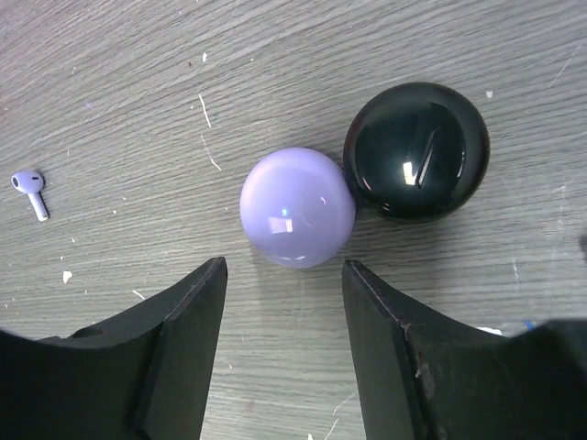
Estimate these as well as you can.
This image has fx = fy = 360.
- the lilac disc at (296, 199) aperture needed (mm): 44
- nearest to cam (the lilac disc at (296, 199)|the lilac earbud at (29, 182)): lilac disc
